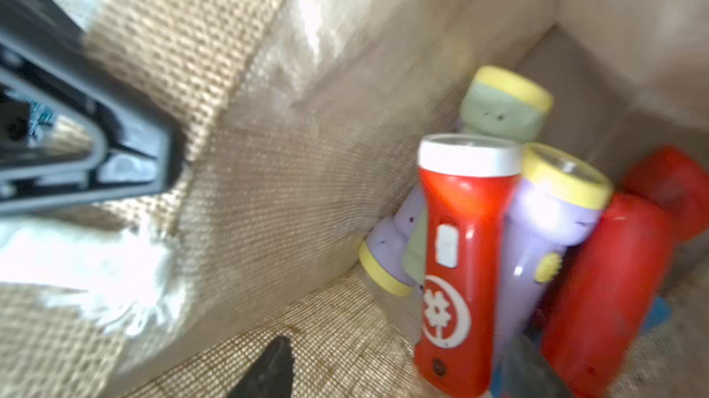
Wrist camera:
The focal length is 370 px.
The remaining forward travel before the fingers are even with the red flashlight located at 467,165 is 0.061 meters.
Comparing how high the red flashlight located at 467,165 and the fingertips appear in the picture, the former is higher.
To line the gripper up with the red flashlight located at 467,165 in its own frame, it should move 0.024 meters right and 0.021 meters up.
